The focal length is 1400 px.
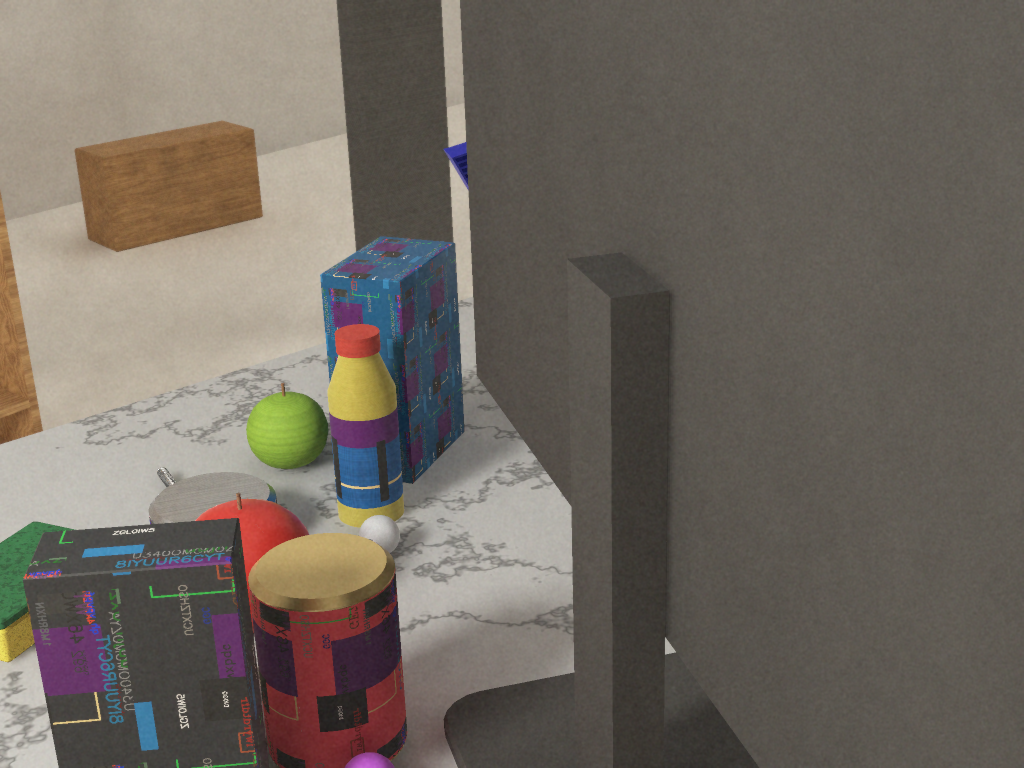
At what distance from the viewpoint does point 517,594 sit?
0.887 meters

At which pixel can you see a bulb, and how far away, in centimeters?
(381,531), 92.2 centimeters

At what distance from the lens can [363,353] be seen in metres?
0.934

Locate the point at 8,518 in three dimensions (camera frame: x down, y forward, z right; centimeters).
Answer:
(9.6, 100.5, -36.0)

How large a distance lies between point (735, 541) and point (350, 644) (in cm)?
23.4

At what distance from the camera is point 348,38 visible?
9.211 feet

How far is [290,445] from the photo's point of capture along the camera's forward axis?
1034 mm

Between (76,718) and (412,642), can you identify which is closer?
(76,718)

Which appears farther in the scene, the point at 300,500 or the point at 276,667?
the point at 300,500

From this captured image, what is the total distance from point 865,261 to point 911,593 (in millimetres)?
99

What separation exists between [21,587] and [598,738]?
0.394 metres

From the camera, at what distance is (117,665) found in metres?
0.621

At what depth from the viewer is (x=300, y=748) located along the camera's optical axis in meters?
0.712

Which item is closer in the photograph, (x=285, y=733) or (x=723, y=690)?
(x=723, y=690)

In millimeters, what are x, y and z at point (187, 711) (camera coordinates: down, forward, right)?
(148, 634, -146)

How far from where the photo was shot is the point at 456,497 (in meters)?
1.012

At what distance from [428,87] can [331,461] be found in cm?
198.7

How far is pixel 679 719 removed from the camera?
2.448 ft

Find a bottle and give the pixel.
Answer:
[364, 429]
